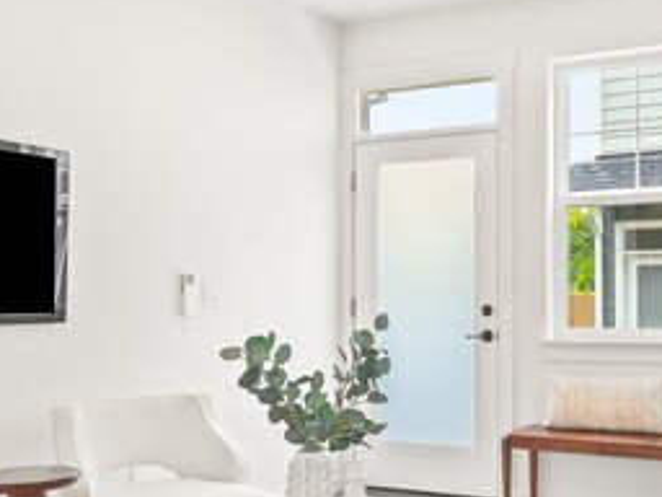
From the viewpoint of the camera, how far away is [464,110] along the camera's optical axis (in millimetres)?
5006

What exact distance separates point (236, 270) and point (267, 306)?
30 centimetres

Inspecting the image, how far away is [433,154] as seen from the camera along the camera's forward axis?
5.03m

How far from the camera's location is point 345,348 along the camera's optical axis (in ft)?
17.1

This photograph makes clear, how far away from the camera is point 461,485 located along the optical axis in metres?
4.87

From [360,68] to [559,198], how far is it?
1.43 meters

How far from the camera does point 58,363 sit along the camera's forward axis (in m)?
3.58

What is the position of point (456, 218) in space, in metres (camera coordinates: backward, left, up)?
(-4.95, -0.71, 0.16)

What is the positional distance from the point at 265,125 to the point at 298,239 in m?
0.63

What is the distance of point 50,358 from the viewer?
3.55 m

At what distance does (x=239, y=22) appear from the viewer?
4.58m

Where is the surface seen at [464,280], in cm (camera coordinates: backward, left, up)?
(-492, -75, -18)

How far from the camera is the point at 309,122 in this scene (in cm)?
505

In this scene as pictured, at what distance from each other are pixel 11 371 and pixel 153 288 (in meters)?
0.76

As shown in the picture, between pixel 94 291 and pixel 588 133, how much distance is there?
2601mm

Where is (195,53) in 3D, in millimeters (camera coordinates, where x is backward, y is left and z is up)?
(-4292, 603, 892)

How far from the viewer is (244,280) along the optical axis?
14.8ft

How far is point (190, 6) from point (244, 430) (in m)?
2.02
